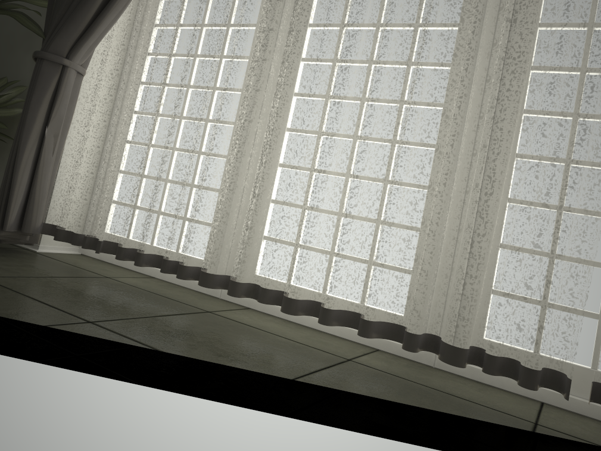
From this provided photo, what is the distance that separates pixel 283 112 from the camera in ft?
6.55

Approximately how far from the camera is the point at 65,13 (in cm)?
234

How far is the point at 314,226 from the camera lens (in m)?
1.89

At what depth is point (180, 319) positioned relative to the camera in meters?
1.90

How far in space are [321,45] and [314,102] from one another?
22 cm

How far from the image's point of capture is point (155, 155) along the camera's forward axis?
92.3 inches

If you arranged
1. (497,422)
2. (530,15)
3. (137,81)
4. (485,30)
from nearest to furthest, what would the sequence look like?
(497,422)
(530,15)
(485,30)
(137,81)

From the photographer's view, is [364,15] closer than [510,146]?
No

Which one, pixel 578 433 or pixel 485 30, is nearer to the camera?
pixel 578 433

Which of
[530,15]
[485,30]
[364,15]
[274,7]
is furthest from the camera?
[274,7]

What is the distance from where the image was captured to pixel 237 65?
2.14 m

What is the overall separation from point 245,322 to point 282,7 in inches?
49.8

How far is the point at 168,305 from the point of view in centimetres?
208

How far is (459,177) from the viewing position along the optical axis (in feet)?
5.71

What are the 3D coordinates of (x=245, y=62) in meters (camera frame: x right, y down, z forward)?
(-0.23, -0.69, 2.17)

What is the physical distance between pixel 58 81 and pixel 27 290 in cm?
107

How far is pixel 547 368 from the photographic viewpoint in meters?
1.58

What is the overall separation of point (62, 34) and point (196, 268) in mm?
1243

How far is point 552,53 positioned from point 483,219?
562 mm

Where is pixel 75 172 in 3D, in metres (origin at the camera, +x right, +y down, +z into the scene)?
(-1.08, -0.26, 2.52)

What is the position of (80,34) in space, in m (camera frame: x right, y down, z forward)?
(-1.02, -0.88, 2.36)

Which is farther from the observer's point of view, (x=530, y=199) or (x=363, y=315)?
(x=363, y=315)

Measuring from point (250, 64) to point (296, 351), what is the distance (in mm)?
1136
